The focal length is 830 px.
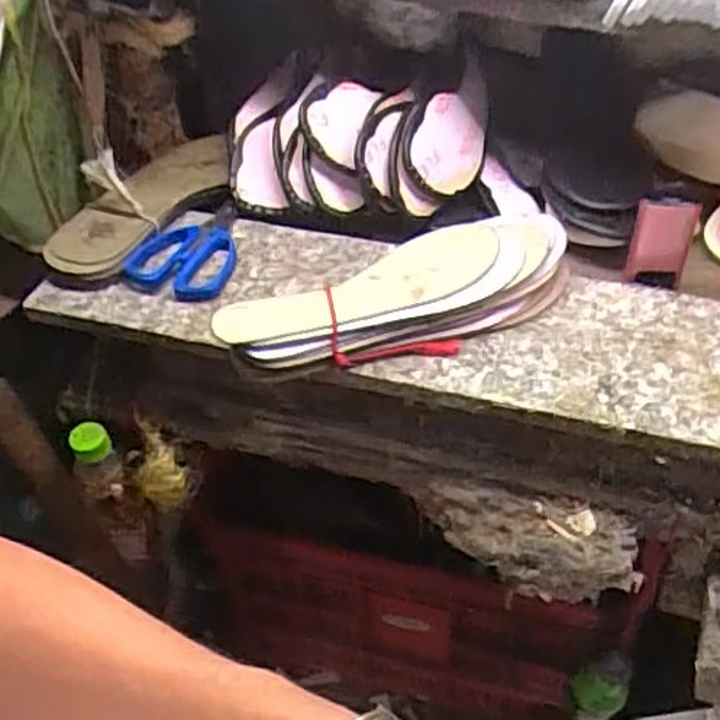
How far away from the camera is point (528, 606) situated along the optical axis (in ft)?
2.76

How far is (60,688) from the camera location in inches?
12.88

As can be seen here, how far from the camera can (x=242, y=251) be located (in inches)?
28.48

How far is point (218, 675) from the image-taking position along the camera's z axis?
31.7cm

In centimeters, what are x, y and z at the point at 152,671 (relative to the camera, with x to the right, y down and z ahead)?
(-7.9, 12.0, 32.0)

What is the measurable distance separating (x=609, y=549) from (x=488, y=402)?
5.31 inches

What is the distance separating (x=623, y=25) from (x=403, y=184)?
0.21 m

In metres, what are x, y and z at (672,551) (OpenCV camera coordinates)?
(0.235, 0.143, 0.595)

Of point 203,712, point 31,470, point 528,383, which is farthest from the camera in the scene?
point 31,470

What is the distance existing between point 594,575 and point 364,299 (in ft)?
0.86

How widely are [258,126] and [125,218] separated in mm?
150

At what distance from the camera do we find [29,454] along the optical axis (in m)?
0.92

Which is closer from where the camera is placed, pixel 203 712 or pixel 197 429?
pixel 203 712

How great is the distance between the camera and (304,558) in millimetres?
902

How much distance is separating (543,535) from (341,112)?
0.38 m

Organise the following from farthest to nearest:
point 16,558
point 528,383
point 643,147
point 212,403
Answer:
point 643,147 > point 212,403 > point 528,383 > point 16,558

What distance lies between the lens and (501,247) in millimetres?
631

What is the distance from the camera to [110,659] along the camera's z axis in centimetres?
32.5

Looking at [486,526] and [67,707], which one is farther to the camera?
[486,526]

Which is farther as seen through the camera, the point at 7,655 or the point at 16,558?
the point at 16,558

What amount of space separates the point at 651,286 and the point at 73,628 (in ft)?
1.60

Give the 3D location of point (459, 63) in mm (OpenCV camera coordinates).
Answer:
(118, -340, 978)

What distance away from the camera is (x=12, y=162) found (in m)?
0.77
